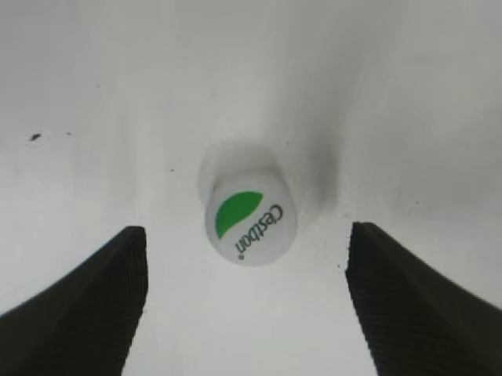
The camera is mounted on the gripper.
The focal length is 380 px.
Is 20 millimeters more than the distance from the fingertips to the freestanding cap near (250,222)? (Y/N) Y
